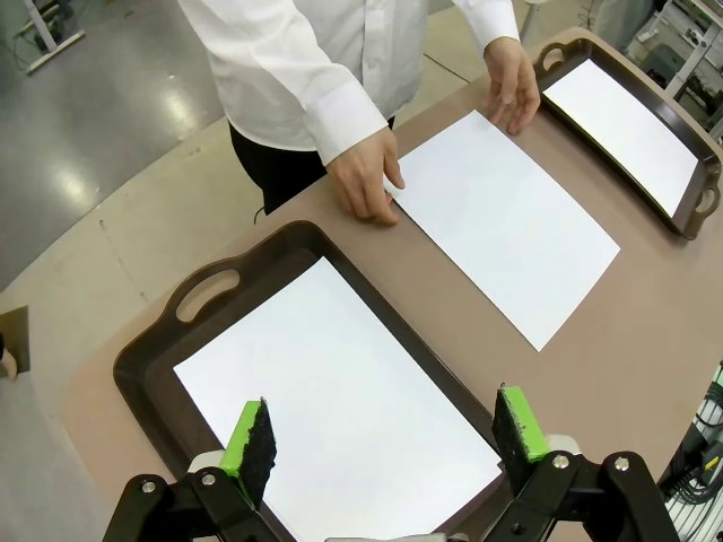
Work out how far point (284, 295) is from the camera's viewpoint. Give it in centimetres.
About 44.4 centimetres
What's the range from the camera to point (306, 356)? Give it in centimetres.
About 42.0 centimetres
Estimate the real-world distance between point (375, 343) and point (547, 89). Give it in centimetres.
About 51.5 centimetres
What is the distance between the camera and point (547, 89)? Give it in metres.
About 0.592 metres
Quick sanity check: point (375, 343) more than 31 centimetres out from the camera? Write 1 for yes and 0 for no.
1
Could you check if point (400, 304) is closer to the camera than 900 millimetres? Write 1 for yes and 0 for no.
1
